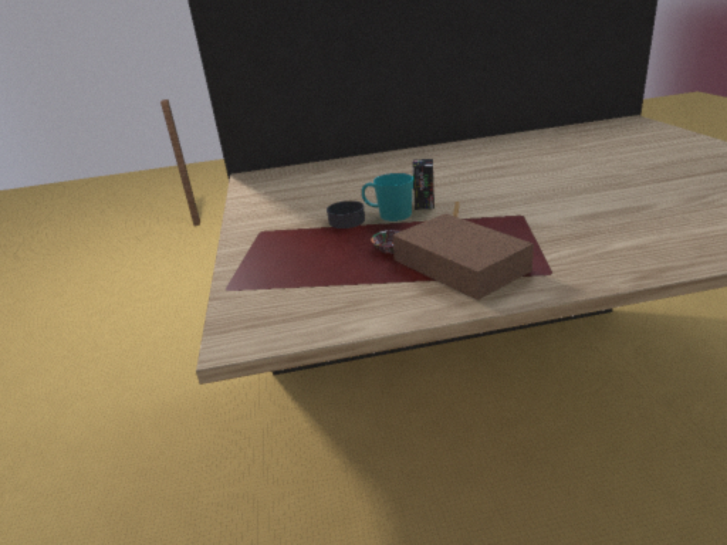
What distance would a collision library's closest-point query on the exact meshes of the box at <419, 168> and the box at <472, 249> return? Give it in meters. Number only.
0.18
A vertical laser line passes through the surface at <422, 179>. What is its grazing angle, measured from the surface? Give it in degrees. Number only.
0
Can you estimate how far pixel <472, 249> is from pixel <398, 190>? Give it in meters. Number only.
0.33
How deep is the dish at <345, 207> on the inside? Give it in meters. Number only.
0.03
